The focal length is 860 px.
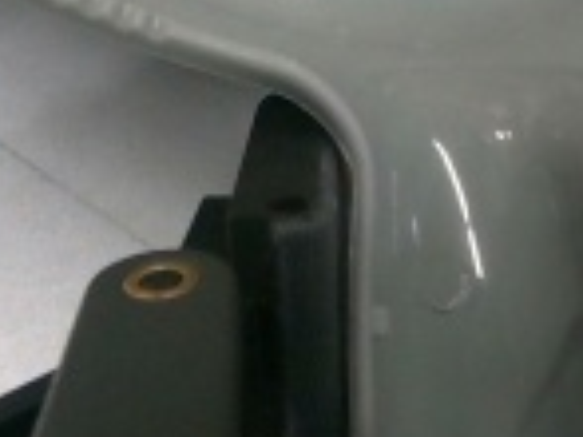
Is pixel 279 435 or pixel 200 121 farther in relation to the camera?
pixel 200 121

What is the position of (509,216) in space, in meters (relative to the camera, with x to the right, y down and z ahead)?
(0.023, 0.000, 0.087)

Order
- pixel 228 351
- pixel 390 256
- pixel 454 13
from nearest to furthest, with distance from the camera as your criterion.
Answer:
1. pixel 228 351
2. pixel 390 256
3. pixel 454 13

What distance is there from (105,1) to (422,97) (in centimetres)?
3.5

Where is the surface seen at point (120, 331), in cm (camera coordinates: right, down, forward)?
(-1.3, 0.9, 6.9)

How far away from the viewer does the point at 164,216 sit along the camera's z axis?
0.12 metres

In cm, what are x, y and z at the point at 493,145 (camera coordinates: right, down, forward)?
(2.2, -0.8, 9.1)

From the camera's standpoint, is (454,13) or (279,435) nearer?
(279,435)

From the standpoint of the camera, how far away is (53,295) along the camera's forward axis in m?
0.11

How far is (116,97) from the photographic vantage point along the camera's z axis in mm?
117

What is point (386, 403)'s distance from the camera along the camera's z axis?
81 millimetres

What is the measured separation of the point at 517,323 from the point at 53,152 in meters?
0.06

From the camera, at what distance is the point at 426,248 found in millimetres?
86

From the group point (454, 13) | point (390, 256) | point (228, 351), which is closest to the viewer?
point (228, 351)

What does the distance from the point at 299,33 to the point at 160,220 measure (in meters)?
0.03

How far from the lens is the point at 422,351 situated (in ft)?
0.27

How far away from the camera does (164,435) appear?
0.06 metres

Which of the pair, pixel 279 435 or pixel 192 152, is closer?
pixel 279 435

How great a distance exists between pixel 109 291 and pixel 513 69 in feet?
0.18

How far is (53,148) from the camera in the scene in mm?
114

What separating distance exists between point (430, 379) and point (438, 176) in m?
0.02

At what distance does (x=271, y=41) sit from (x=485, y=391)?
0.05m

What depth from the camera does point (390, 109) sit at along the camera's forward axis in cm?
9.4
